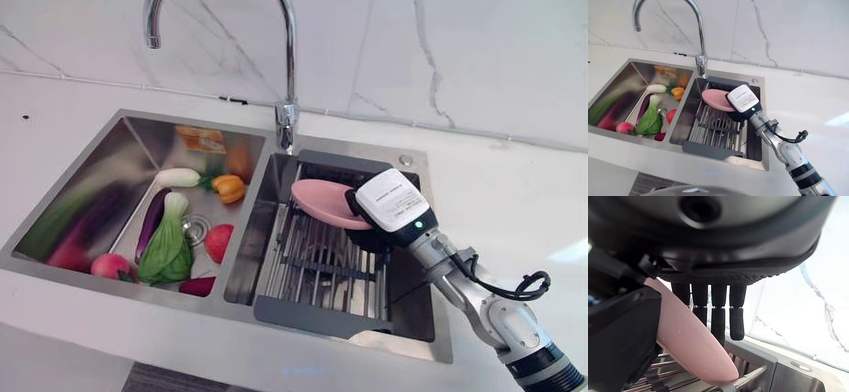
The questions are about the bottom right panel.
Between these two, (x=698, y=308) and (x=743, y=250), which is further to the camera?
(x=698, y=308)

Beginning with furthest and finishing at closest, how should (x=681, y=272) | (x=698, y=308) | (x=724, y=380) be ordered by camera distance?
(x=698, y=308)
(x=724, y=380)
(x=681, y=272)

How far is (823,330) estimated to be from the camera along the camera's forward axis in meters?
0.27

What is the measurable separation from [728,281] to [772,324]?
0.30 metres

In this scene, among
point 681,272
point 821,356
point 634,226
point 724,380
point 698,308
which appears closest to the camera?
point 634,226

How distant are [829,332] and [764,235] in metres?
0.33

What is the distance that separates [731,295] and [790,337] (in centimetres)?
26.2

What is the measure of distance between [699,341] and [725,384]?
0.05m

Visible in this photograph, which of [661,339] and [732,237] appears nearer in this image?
[732,237]

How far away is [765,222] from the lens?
44 millimetres

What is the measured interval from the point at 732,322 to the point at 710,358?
2.44 inches

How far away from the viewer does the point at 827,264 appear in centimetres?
27.9

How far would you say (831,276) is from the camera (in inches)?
10.72

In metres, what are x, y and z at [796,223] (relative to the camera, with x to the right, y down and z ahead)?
(0.029, -0.027, 0.044)

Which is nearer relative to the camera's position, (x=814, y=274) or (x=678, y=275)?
(x=678, y=275)

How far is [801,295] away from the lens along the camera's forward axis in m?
0.30

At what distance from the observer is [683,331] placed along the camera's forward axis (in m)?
0.08

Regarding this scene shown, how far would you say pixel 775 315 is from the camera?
1.112 ft

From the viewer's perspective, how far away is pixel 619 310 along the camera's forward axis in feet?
0.16

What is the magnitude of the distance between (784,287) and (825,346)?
15.9cm

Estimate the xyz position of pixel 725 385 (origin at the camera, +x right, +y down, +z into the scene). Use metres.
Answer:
(0.006, 0.070, 0.099)

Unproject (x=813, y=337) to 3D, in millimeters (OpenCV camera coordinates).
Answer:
(219, 87, 280)

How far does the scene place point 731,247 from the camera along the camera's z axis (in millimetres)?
53
